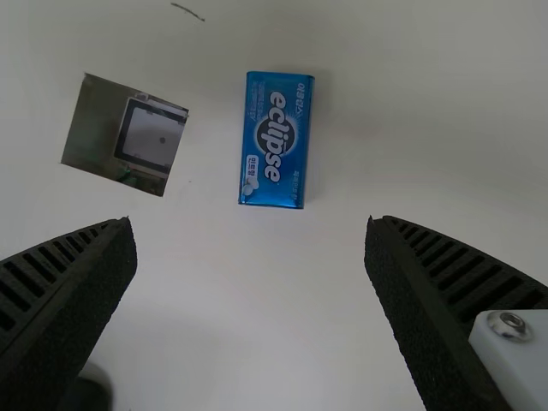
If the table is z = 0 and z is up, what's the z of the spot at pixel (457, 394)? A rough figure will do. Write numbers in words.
sixteen centimetres
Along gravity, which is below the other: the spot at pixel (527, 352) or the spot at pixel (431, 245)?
the spot at pixel (431, 245)
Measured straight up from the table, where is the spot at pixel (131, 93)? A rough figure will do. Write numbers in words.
zero centimetres
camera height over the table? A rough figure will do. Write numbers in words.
twenty-two centimetres
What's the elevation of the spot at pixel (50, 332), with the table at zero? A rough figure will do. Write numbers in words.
sixteen centimetres
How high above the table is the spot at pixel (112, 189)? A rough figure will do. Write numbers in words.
zero centimetres
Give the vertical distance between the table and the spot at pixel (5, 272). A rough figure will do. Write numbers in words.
fifteen centimetres
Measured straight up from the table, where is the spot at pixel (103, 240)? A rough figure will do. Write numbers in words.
thirteen centimetres
